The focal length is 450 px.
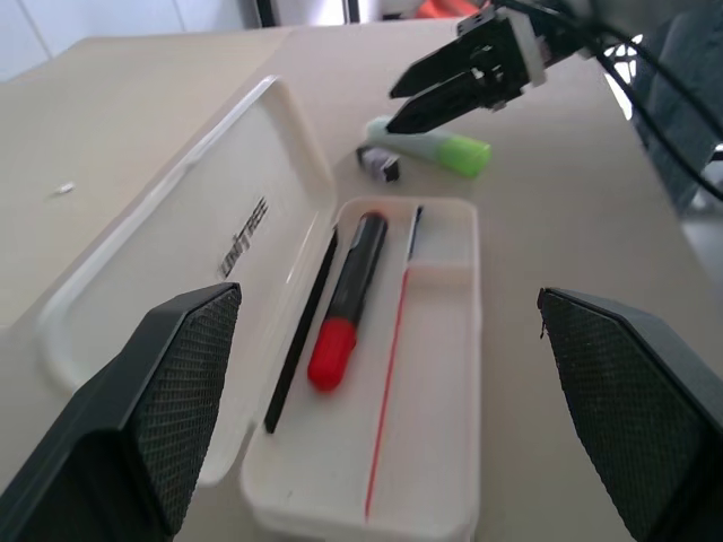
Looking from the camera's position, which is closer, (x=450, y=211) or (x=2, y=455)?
(x=2, y=455)

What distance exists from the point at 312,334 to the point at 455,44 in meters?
0.22

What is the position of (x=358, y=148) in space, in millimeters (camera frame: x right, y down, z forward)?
(-2, -96, 345)

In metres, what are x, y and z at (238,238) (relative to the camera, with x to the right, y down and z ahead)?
(-0.054, -0.015, 0.197)

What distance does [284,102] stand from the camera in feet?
0.78

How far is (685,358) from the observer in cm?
6.5

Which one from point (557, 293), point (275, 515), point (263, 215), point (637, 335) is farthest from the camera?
point (263, 215)

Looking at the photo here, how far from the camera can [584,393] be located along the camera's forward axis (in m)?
0.08

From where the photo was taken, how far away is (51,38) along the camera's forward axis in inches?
26.18

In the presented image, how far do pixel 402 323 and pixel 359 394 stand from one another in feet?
0.14

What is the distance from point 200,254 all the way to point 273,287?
54 millimetres

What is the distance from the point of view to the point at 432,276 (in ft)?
0.79

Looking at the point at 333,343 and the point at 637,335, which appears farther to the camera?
the point at 333,343

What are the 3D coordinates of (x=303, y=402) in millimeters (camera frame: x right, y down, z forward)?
(-26, 58, 197)

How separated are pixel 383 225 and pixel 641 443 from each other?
0.21 meters

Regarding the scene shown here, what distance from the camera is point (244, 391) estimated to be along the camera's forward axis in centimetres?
18.3

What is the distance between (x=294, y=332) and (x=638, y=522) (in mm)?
167

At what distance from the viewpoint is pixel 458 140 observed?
0.33m

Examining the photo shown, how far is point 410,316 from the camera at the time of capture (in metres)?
0.22

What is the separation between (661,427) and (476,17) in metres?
0.30

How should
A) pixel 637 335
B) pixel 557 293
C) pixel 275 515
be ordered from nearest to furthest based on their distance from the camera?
pixel 637 335, pixel 557 293, pixel 275 515

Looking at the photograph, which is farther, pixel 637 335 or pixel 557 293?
pixel 557 293

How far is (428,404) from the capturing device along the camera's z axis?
0.18m
